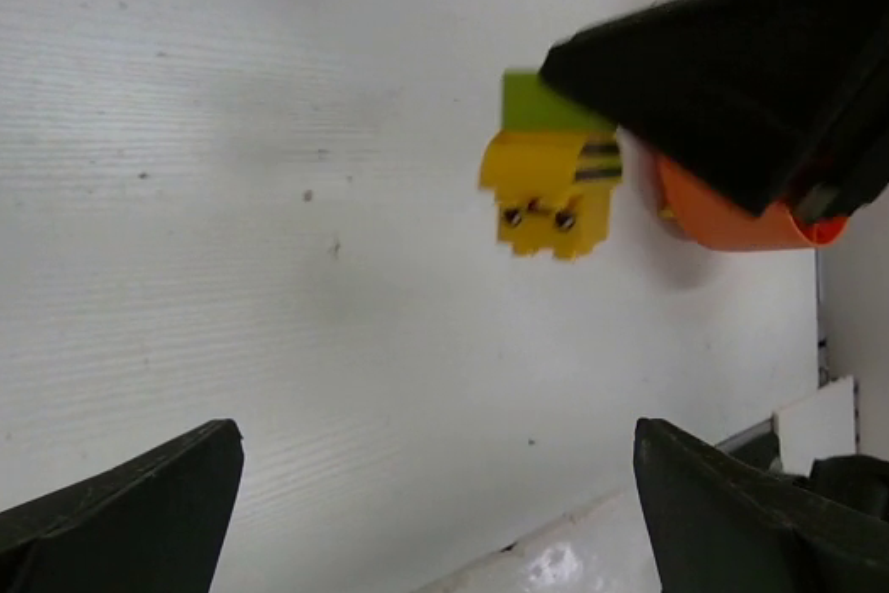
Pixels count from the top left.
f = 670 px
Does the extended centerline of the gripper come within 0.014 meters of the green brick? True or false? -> false
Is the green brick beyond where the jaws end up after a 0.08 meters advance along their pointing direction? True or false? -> true
